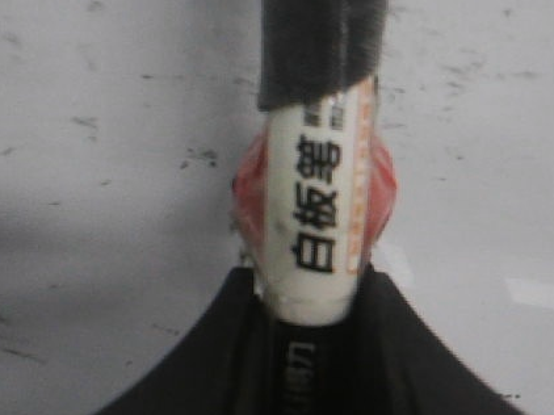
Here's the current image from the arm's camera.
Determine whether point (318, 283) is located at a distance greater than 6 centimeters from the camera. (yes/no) Yes
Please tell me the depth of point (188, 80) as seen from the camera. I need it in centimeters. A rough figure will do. 14 centimeters
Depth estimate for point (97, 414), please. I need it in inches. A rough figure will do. 3 inches
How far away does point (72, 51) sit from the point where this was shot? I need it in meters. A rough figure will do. 0.14 meters
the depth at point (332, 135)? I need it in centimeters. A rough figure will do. 9 centimeters
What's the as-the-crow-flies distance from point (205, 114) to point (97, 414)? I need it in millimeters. 85 millimeters
